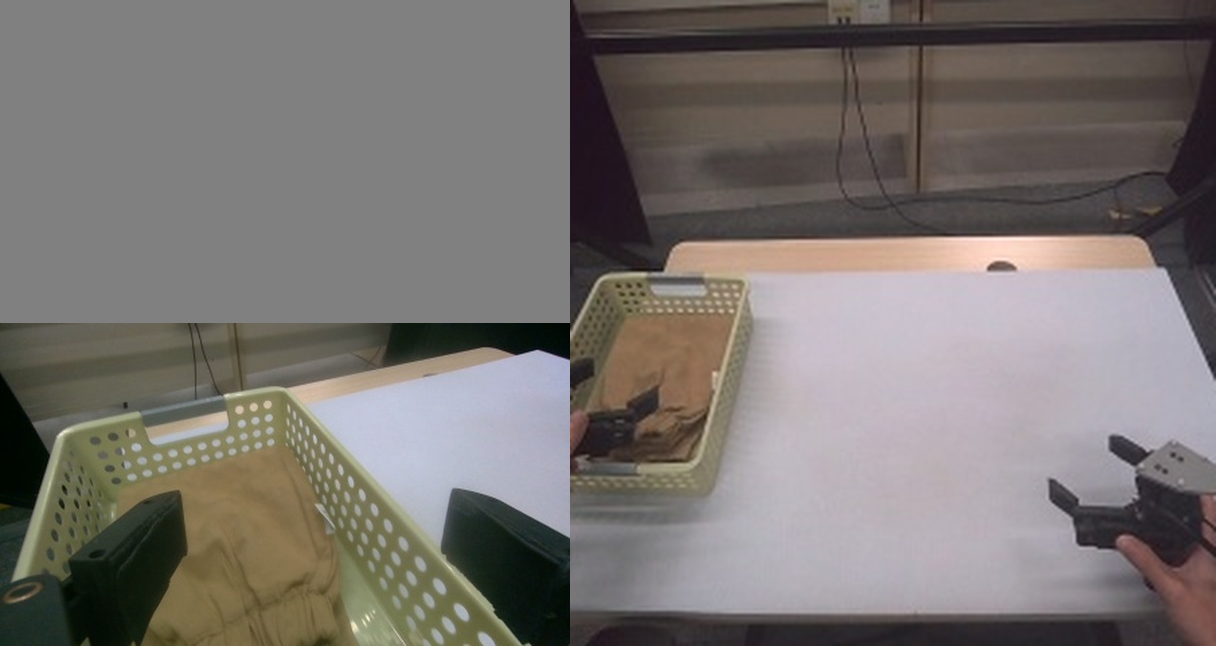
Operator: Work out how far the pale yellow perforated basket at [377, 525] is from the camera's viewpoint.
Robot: roughly 7.8 inches
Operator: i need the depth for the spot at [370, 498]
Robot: roughly 7.8 inches
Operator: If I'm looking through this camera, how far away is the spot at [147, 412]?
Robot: roughly 10.6 inches
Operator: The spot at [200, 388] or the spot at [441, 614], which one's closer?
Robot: the spot at [441, 614]
